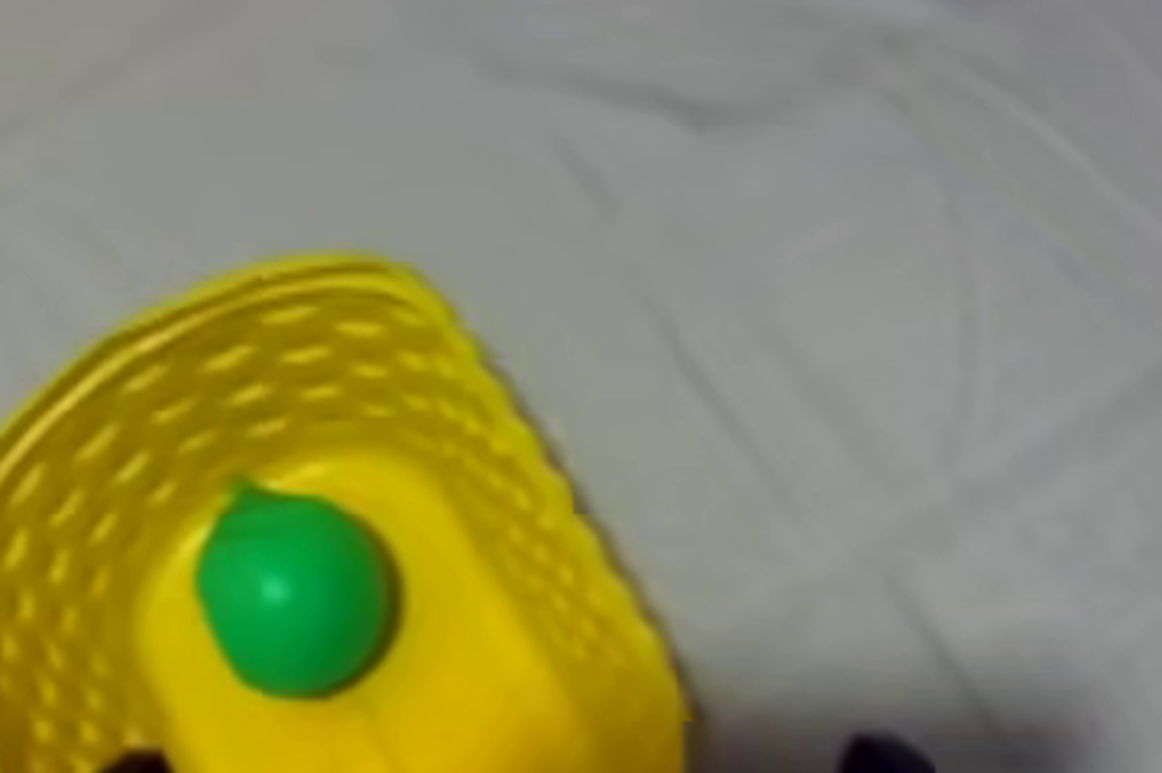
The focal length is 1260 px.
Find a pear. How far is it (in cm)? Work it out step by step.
Position in the image: (299, 593)
Edge pixels: (205, 543), (383, 649)
Size in pixels = √((383 − 205)² + (649 − 543)²) = 207 px
Physical size ≈ 6.7 cm
Distance = focal length × physical size ÷ size in pixels = 1260 × 6.7 ÷ 207 = 40.8 cm
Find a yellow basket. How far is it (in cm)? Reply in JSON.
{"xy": [82, 477], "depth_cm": 38.5}
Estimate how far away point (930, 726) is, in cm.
38.7
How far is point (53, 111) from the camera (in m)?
0.514
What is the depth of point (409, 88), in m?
0.488
